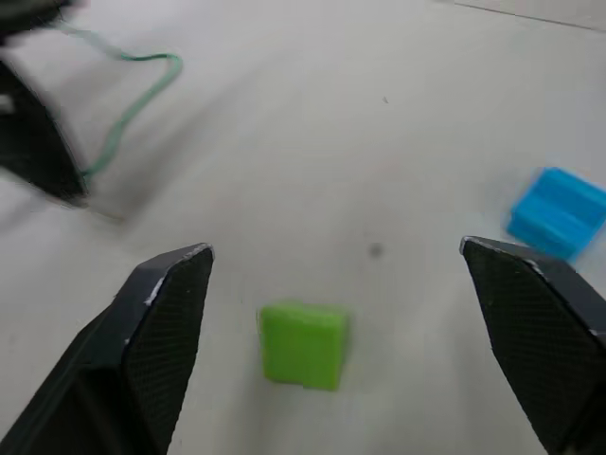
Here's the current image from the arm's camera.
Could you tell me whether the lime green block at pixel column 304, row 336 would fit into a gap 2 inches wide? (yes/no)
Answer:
Yes.
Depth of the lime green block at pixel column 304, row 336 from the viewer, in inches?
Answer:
5.0 inches.
